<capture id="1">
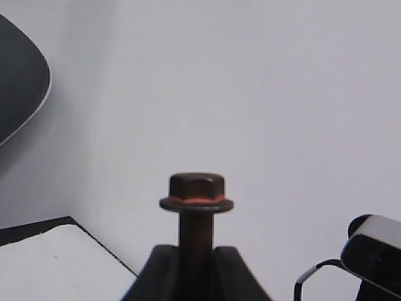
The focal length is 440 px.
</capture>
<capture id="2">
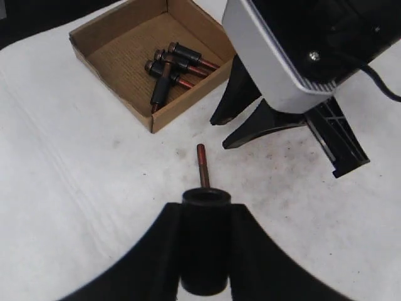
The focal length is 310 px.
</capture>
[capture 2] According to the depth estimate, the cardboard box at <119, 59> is 41 cm from the camera.
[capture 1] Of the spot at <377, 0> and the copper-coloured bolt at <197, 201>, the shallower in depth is the copper-coloured bolt at <197, 201>.
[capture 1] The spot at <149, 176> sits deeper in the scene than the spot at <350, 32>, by 14 cm.
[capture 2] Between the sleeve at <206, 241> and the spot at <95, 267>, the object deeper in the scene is the spot at <95, 267>.
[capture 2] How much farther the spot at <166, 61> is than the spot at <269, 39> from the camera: 24 cm.
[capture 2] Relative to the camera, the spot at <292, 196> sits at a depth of 35 cm.
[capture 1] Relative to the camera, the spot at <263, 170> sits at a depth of 73 cm.
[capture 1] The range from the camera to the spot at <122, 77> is 80 cm.
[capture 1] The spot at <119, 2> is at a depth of 79 cm.
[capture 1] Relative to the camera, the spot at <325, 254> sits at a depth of 71 cm.
